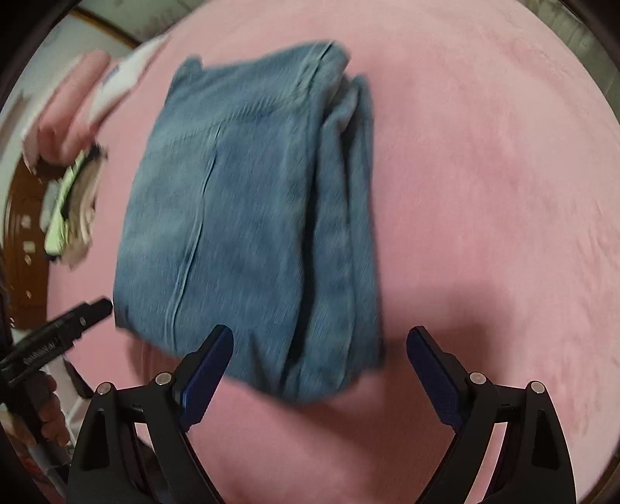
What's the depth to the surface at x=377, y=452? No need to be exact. about 18cm
